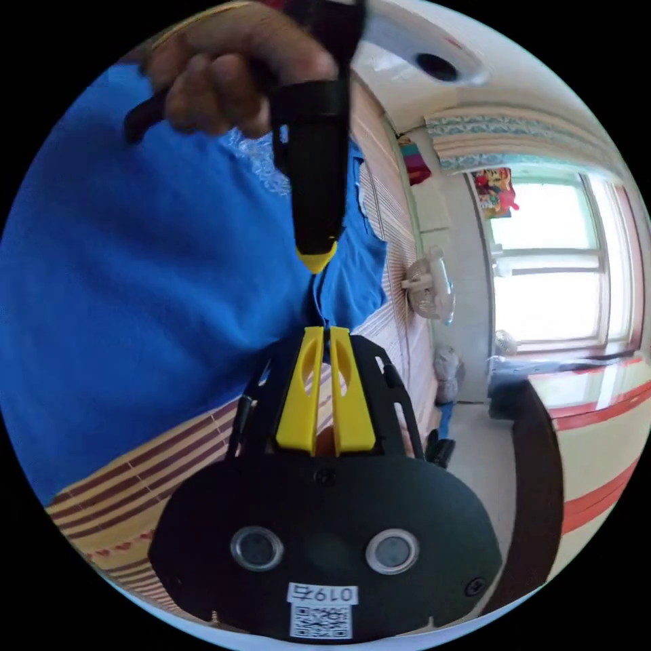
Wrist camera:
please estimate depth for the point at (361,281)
Approximately 40.3 cm.

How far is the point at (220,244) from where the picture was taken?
16.6 cm from the camera.

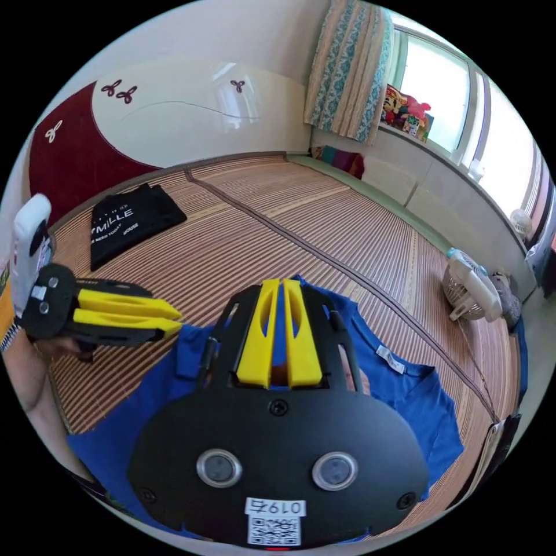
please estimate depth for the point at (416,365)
Approximately 30.6 cm.

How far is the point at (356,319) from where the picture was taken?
36.4 cm from the camera.

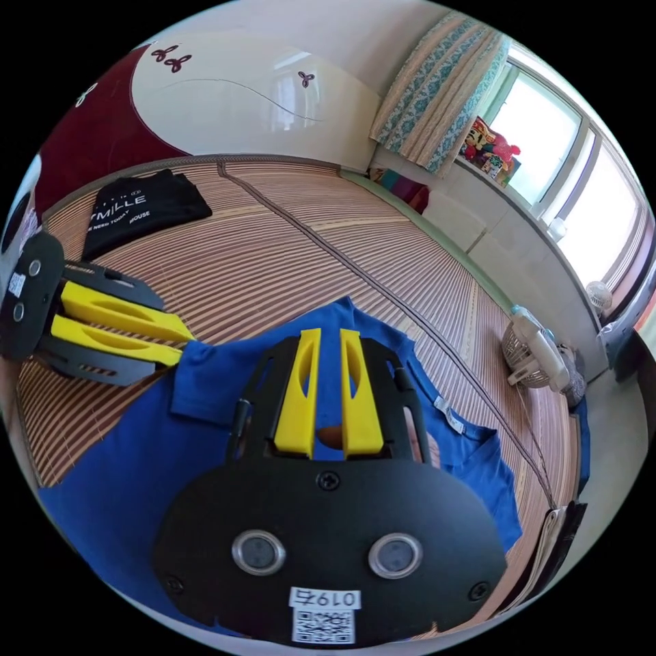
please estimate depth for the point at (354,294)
Approximately 43.4 cm.

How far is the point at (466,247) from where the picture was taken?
129.2 cm from the camera.

